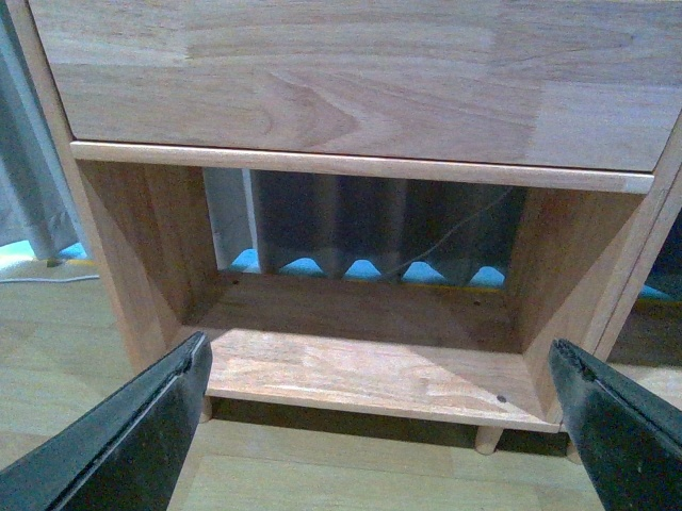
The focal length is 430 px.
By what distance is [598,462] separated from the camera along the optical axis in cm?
8.5

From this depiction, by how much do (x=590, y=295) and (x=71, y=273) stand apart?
1.15 metres

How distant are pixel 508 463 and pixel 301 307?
425 mm

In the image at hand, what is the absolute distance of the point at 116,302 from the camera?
0.53 m

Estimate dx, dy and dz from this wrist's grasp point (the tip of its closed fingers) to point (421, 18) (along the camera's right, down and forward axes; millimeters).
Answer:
(51, -203, 214)

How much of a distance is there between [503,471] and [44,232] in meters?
1.13

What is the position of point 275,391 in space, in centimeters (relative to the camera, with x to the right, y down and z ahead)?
(-9.3, 18.5, 60.6)

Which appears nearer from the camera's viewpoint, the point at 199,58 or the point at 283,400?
the point at 199,58

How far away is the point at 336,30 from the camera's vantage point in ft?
1.07

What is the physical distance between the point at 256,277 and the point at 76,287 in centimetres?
51.1

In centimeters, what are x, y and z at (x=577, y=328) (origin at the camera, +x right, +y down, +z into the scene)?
(27.2, 7.7, 48.6)

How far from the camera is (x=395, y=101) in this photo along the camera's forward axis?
35.1 centimetres

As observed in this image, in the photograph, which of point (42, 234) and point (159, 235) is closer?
point (159, 235)

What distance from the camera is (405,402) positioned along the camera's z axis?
59.0 cm

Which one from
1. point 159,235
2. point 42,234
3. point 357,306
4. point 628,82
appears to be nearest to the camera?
point 628,82

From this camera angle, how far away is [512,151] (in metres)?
0.37

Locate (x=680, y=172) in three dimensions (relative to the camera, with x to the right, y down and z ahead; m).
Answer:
(0.290, -0.076, 0.359)

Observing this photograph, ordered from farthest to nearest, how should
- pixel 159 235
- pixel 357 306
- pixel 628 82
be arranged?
pixel 357 306 → pixel 159 235 → pixel 628 82

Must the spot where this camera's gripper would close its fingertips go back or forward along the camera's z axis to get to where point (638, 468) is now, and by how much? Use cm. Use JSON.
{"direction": "back", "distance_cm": 2.6}

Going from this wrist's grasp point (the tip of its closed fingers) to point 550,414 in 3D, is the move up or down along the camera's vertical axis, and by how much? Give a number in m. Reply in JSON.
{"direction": "down", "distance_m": 0.180}

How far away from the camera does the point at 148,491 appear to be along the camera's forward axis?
0.08 metres

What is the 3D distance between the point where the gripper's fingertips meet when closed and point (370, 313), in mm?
668

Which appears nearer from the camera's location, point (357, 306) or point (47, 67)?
point (47, 67)

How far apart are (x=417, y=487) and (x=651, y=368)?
44.1cm

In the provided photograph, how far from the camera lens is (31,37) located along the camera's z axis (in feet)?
1.17

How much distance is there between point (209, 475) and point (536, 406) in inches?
19.21

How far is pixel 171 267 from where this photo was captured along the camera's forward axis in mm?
651
